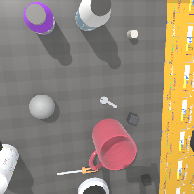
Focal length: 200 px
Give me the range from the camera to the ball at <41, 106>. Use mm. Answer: About 436 millimeters.
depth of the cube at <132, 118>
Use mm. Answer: About 517 millimeters.
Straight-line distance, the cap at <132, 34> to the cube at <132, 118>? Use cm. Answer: About 21 centimeters.
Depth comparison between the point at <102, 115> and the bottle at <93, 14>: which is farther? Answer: The point at <102, 115>.
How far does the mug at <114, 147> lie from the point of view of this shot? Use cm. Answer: About 55 centimeters.
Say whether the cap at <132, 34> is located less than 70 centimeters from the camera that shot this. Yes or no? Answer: Yes.
